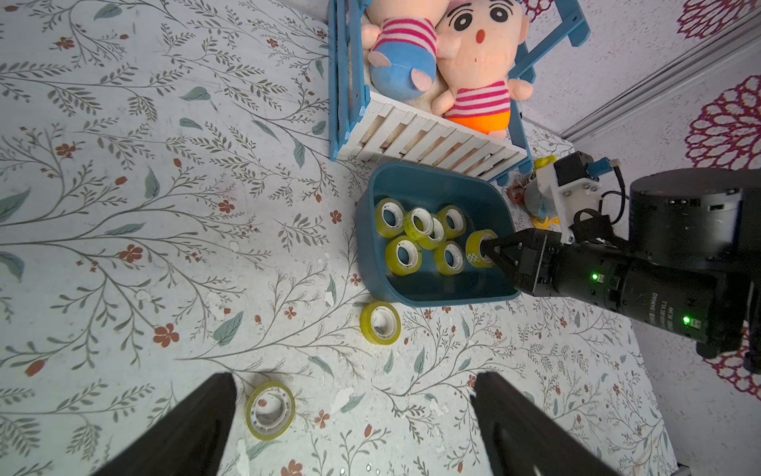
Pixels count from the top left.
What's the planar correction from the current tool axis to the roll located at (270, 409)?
left 86 millimetres, down 163 millimetres
